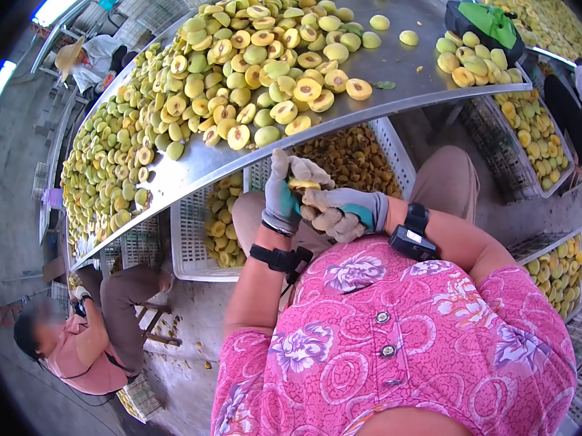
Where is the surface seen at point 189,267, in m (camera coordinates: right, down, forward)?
(-0.409, 0.193, 0.811)

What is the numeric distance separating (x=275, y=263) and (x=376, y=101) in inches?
16.94

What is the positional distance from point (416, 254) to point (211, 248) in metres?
0.832

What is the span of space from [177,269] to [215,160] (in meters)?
0.451

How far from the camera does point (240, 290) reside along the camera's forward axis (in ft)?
1.181

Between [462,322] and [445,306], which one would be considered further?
[445,306]

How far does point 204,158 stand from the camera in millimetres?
582

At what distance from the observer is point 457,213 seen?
0.373 metres

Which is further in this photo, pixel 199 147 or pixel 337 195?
pixel 199 147

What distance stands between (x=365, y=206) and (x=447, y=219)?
13.3 centimetres

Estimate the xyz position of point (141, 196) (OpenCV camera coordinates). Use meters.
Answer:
(-0.506, -0.073, 0.628)

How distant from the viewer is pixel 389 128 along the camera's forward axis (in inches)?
21.84

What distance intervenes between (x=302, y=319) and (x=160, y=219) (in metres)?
1.223

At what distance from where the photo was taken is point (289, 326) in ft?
0.804

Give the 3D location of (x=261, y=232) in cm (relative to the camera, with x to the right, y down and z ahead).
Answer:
(-5.1, 2.5, 39.2)

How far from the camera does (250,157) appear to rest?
46.7 centimetres

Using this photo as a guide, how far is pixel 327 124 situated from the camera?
0.413 metres

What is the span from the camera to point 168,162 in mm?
632

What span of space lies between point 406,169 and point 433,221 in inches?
12.35

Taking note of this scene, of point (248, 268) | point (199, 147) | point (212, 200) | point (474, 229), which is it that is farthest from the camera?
point (212, 200)

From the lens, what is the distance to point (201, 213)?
928mm

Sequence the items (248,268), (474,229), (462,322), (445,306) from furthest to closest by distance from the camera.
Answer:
(248,268), (474,229), (445,306), (462,322)

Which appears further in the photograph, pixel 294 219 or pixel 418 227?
pixel 294 219
